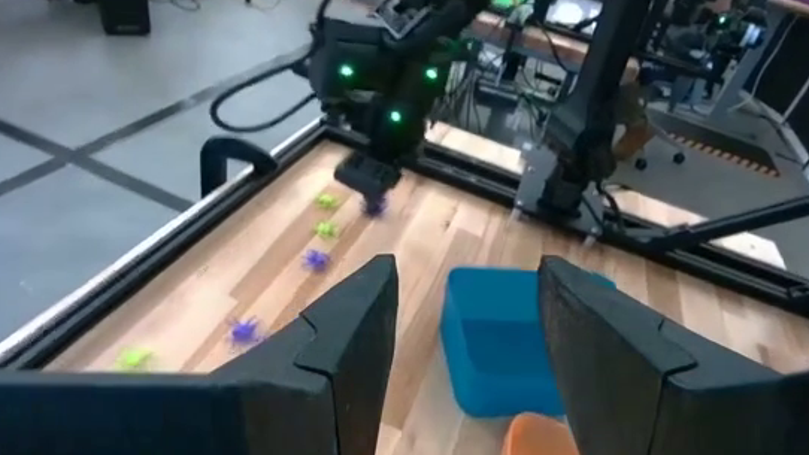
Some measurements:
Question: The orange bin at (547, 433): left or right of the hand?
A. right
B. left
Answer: A

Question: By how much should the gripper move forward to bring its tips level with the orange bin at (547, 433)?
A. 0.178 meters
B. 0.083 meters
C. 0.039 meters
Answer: A

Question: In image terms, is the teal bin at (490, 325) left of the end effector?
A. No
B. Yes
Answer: A

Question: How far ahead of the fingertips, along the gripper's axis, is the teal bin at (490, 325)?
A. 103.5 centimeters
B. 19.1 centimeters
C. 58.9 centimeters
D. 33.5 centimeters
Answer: D

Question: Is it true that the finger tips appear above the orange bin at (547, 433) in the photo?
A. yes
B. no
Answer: A

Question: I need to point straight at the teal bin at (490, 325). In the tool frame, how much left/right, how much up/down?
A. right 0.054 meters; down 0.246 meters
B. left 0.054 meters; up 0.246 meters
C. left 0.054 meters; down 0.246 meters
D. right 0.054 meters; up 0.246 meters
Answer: A

